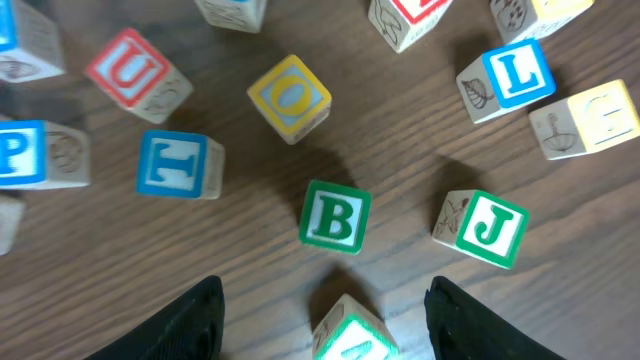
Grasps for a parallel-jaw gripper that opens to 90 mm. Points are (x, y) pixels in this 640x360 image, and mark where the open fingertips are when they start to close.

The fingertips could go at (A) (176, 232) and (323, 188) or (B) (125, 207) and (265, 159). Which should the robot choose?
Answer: B

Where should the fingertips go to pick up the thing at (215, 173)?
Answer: [[132, 170], [250, 153]]

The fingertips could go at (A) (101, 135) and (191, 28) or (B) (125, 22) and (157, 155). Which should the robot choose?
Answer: A

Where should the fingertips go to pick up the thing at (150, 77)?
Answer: [[99, 123], [206, 48]]

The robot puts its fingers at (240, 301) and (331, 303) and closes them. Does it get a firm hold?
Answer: No

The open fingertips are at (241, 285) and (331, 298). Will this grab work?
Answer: No

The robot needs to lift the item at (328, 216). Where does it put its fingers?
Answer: [[283, 204], [380, 225]]

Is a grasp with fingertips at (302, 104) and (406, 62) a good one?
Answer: No

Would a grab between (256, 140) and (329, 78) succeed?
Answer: Yes

